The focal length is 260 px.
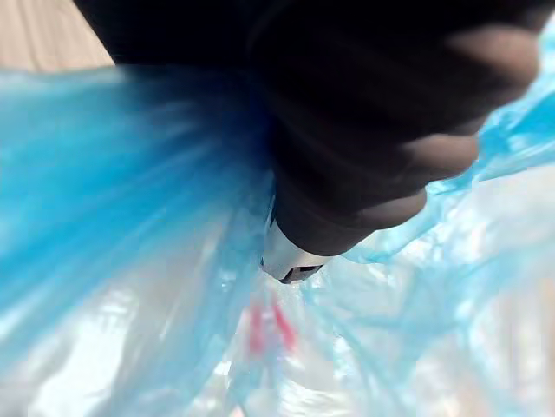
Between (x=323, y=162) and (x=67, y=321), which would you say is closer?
(x=323, y=162)

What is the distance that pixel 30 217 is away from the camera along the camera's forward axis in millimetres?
133

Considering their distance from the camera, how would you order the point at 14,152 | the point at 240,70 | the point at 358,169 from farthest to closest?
the point at 14,152 → the point at 240,70 → the point at 358,169

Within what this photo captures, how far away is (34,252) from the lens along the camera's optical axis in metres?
0.14

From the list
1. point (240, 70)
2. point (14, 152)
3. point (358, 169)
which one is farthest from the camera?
point (14, 152)

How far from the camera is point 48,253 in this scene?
14.1cm

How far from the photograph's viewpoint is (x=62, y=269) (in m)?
0.15

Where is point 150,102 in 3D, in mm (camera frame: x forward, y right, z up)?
(122, -62, 52)

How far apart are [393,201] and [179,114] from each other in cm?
9.2

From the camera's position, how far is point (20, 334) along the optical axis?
0.461 feet

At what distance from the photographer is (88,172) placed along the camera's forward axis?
5.26 inches

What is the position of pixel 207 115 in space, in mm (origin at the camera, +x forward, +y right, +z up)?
(102, -30, 39)

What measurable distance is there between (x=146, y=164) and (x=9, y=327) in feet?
0.37

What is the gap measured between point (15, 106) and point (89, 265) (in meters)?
0.09

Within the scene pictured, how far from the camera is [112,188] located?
0.456 ft

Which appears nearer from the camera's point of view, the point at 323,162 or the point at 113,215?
the point at 323,162

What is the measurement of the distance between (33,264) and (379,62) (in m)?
0.18

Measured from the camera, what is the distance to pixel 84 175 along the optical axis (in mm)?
134

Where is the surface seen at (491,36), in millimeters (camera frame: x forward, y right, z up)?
(31, 24, 21)

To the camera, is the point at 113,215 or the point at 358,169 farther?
the point at 113,215

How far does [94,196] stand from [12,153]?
0.123 ft

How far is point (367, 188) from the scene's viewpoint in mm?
60

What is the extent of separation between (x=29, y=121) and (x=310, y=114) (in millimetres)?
142
